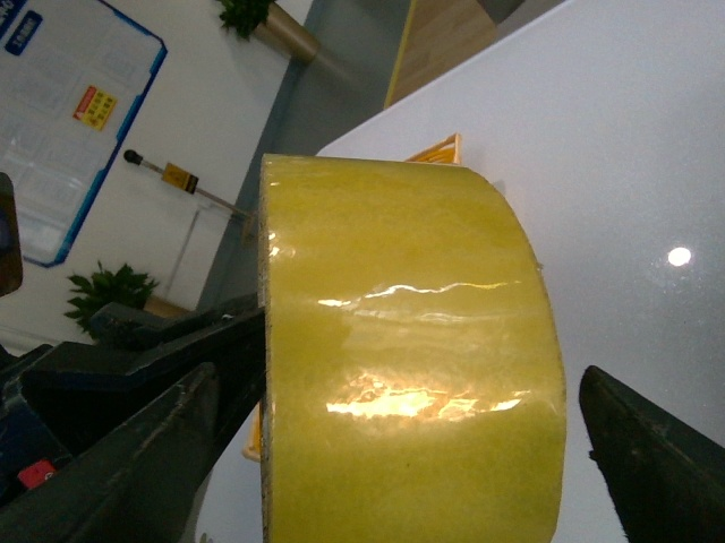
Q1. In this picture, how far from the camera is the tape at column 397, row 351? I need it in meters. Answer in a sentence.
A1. The tape at column 397, row 351 has a depth from the camera of 0.082 m.

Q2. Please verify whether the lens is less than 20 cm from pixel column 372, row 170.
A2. yes

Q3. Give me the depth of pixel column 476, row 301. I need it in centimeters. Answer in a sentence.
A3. Pixel column 476, row 301 appears at a camera distance of 8.7 cm.

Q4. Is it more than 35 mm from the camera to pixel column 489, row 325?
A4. yes

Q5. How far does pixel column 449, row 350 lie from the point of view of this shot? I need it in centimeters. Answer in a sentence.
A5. The distance between the lens and pixel column 449, row 350 is 8.3 cm.

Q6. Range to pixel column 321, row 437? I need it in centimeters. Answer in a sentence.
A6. From the lens, pixel column 321, row 437 is about 7.7 cm away.

